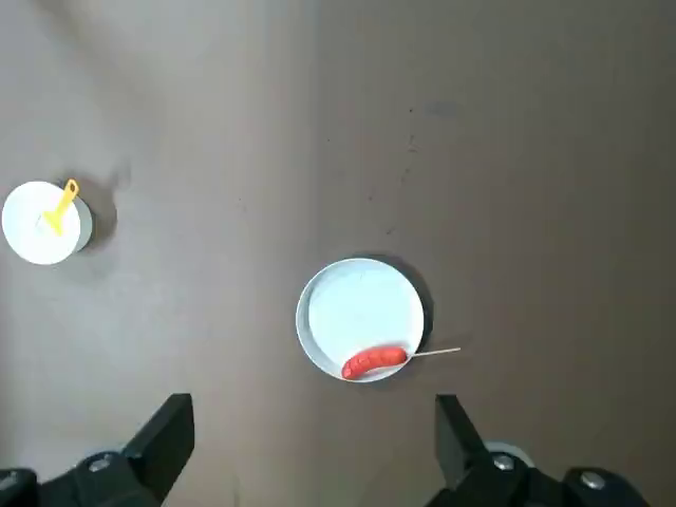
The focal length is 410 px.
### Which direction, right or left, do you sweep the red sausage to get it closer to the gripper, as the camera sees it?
left

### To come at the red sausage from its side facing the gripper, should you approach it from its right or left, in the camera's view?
left

